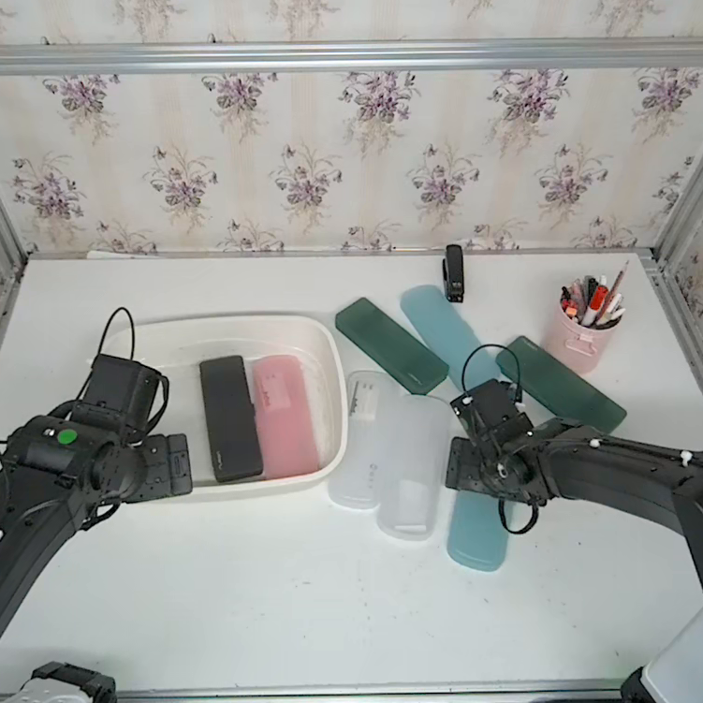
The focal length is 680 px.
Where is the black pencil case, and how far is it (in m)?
(234, 443), 0.964 m
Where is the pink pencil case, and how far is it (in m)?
(286, 429), 1.004 m
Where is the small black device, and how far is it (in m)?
(454, 268), 1.169 m
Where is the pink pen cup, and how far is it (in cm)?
(589, 311), 101.6 cm
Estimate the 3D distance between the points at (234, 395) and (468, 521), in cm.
37.6
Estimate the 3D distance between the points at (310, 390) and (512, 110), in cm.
53.9
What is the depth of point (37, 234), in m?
1.22
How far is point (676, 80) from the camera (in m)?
1.03
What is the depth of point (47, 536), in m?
0.50
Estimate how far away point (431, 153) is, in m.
1.13
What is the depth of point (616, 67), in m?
1.02
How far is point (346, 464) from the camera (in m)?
0.89
